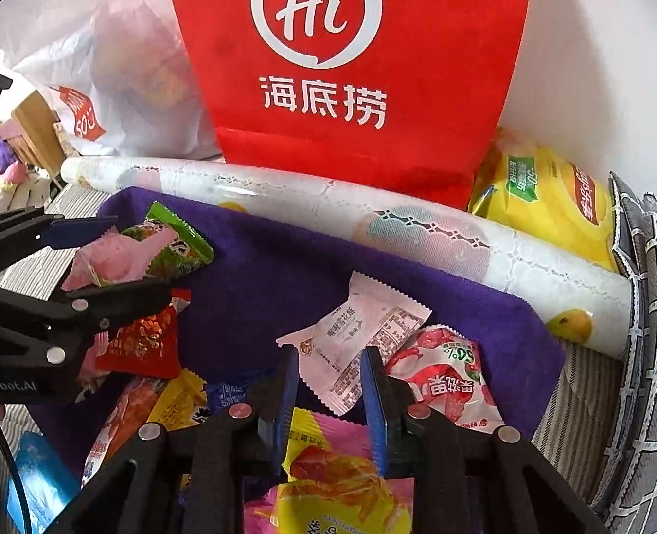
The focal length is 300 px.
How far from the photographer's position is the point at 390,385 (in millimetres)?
89

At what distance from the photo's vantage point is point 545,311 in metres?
0.147

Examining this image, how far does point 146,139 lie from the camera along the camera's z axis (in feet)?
0.788

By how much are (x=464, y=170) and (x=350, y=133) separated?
78 mm

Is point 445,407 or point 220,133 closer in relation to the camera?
point 445,407

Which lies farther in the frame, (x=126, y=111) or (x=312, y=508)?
(x=126, y=111)

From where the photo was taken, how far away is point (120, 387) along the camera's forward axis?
15.9 cm

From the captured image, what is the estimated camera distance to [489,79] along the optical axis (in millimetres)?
114

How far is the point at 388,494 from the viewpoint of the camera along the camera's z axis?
0.084 metres

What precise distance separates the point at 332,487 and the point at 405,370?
0.245ft

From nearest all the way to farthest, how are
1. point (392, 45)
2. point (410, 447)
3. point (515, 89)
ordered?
point (410, 447), point (392, 45), point (515, 89)

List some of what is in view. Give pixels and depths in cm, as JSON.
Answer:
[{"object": "red-and-white strawberry packet", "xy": [445, 376], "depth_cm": 13.6}, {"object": "yellow chips bag", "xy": [552, 200], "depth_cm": 17.7}, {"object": "white packet", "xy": [358, 332], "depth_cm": 15.5}]

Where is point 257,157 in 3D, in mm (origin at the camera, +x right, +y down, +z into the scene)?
(-62, -95, 245)

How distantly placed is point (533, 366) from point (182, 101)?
352mm

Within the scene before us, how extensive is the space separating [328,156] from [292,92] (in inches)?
2.17

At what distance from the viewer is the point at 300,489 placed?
0.276 feet

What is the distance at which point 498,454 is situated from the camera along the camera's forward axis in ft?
0.176

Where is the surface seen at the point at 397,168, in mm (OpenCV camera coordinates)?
(46, -66, 191)
